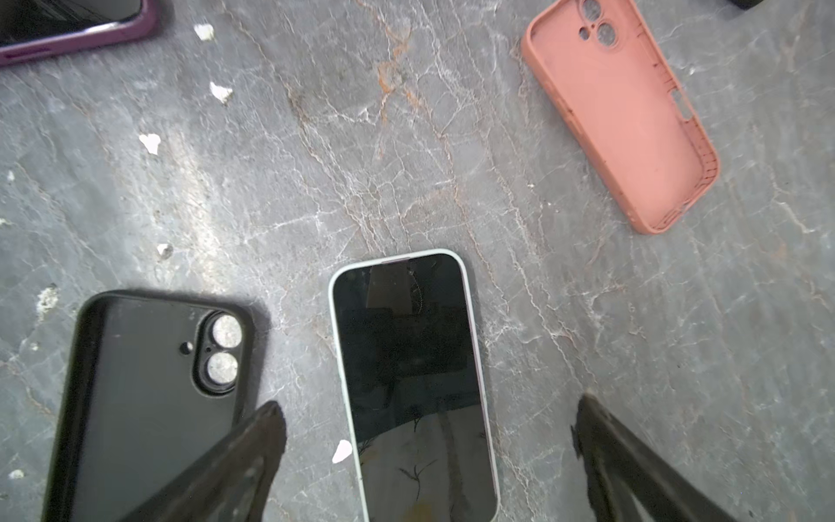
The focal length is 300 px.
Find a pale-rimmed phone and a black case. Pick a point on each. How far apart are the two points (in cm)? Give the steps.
Pale-rimmed phone: pixel (407, 353), depth ≈ 16.3 cm
Black case: pixel (149, 384), depth ≈ 14.4 cm
Difference in the image plane ≈ 12.5 cm
Depth difference = 16.3 - 14.4 = 1.9 cm
Total distance = sqrt(difference in the image plane^2 + depth difference^2) = sqrt(12.5^2 + 1.9^2) = 12.6 cm
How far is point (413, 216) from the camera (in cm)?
17.0
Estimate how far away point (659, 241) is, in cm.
20.0
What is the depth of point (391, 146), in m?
0.168
